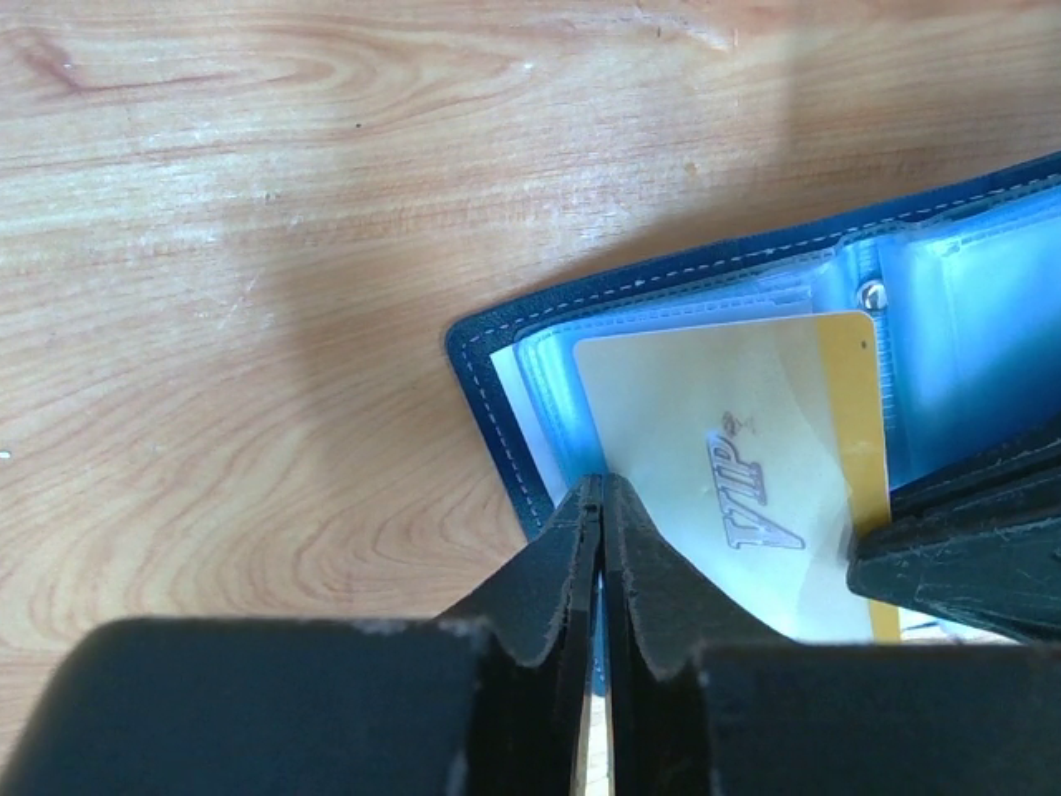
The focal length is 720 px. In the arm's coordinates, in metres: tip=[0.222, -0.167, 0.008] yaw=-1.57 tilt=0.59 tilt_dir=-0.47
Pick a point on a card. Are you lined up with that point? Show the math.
Card: at (735, 405)
Spot straight below the gripper: (588, 473)
Error right in the picture ~ 0.019 m
Error up in the picture ~ 0.024 m
Picture right, in the arm's axes = (cos(yaw), sin(yaw)) = (cos(-1.57), sin(-1.57)) = (0.001, -1.000)
Picture up, in the arm's axes = (-sin(yaw), cos(yaw)) = (1.000, 0.001)
Move = error right * picture right + error up * picture up = 0.019 * (0.001, -1.000) + 0.024 * (1.000, 0.001) = (0.024, -0.019) m
Goal = tip + move = (0.222, -0.167) + (0.024, -0.019) = (0.246, -0.186) m
Distance to move = sqrt(0.024**2 + (-0.019)**2) = 0.031 m
Lined up (within 0.02 m)? 0.031 >= 0.02, so no
